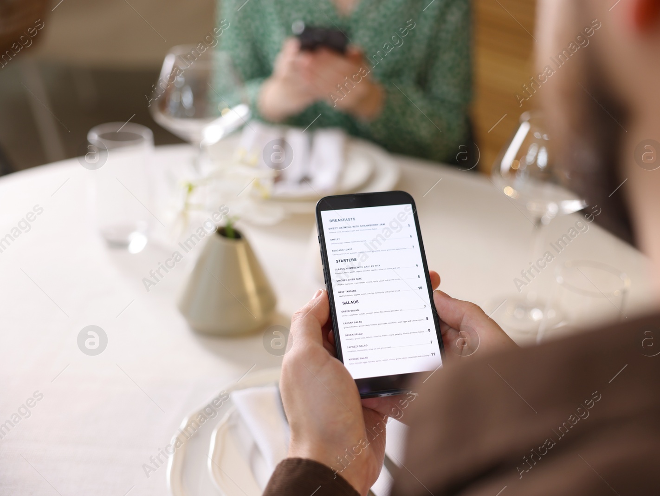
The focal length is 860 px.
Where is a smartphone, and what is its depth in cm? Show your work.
Position in the image: (378, 291)
Endpoints: (360, 194), (399, 393)
Apparent size = sqrt((399 - 360)**2 + (393 - 194)**2) = 203 px
Actual size ~ 15.2 cm
Distance from the camera = focal length * actual size / apparent size = 860 * 15.2 / 203 = 64.4 cm
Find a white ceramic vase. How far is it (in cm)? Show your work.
Position in the image: (227, 289)
Endpoints: (223, 228), (227, 334)
Apparent size = sqrt((227 - 223)**2 + (334 - 228)**2) = 106 px
Actual size ~ 9.1 cm
Distance from the camera = focal length * actual size / apparent size = 860 * 9.1 / 106 = 73.8 cm
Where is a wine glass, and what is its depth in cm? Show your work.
Position in the image: (538, 203)
Endpoints: (529, 332), (533, 111)
Apparent size = sqrt((533 - 529)**2 + (332 - 111)**2) = 221 px
Actual size ~ 20.5 cm
Distance from the camera = focal length * actual size / apparent size = 860 * 20.5 / 221 = 79.8 cm
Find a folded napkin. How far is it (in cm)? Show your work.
Position in the image: (295, 157)
Endpoints: (239, 145), (342, 168)
Apparent size = sqrt((342 - 239)**2 + (168 - 145)**2) = 106 px
Actual size ~ 12.1 cm
Distance from the camera = focal length * actual size / apparent size = 860 * 12.1 / 106 = 98.2 cm
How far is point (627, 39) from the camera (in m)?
0.39
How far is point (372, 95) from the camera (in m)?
1.17
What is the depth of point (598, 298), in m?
0.73
